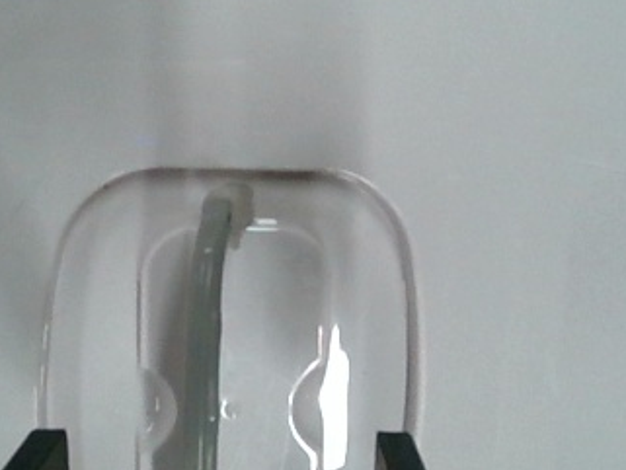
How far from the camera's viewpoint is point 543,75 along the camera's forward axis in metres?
0.19

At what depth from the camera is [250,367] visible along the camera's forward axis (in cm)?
19.4

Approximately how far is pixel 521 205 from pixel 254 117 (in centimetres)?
7.3

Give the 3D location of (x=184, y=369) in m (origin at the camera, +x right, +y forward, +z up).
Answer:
(-0.033, 0.191, -0.034)

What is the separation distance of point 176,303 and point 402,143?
69 mm

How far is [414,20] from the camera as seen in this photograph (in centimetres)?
18.5

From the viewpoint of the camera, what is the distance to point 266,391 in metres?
0.20

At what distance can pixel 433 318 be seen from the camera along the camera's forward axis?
0.20 metres

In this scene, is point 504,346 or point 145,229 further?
point 504,346

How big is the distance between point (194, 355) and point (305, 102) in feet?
0.23

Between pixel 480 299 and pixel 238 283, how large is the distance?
2.51 inches

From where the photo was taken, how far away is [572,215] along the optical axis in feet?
0.66

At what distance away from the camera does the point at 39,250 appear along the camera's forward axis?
0.587 ft

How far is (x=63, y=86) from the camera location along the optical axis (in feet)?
0.57

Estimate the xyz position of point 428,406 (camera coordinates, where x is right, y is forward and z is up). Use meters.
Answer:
(0.030, 0.204, -0.045)

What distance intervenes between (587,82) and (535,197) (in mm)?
32

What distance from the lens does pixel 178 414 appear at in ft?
0.63

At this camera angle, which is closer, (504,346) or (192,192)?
(192,192)

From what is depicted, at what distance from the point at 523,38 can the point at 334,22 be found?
4.8cm

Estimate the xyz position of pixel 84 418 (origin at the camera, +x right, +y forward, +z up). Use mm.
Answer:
(-58, 189, -46)
